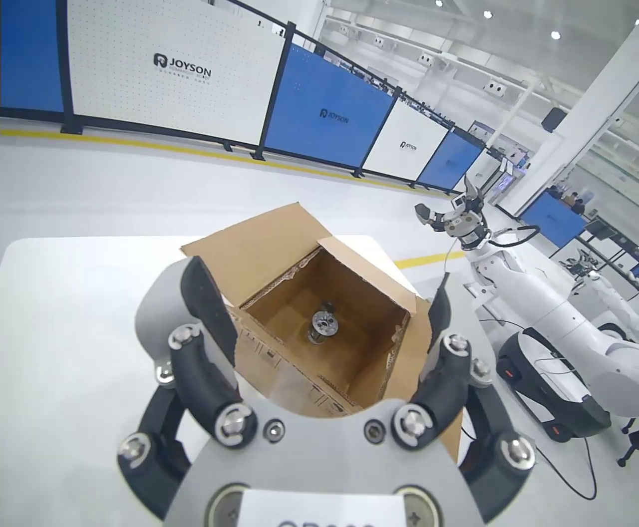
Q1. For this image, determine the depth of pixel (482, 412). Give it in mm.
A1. around 74 millimeters

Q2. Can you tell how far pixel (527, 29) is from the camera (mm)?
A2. around 3686 millimeters

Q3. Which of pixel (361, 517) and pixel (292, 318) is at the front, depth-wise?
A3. pixel (361, 517)

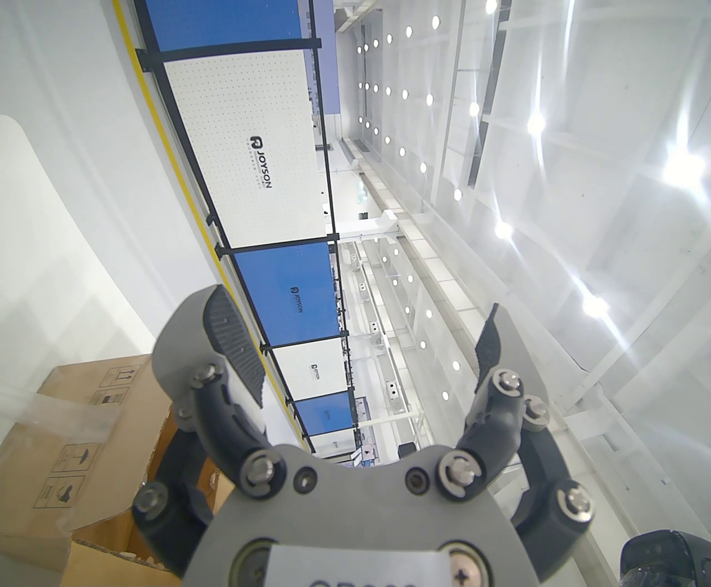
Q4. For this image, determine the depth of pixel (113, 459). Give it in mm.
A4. around 268 millimeters

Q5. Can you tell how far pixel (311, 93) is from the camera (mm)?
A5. around 1993 millimeters

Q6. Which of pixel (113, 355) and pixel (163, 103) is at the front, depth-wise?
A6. pixel (113, 355)

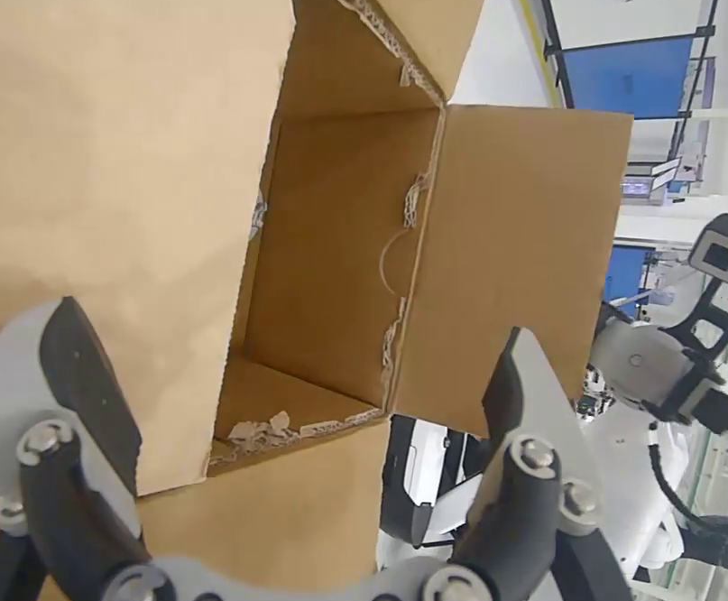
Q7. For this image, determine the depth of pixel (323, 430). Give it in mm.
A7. around 262 millimeters

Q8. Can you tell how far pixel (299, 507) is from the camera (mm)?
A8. around 229 millimeters

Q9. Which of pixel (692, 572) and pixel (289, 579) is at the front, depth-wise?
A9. pixel (289, 579)

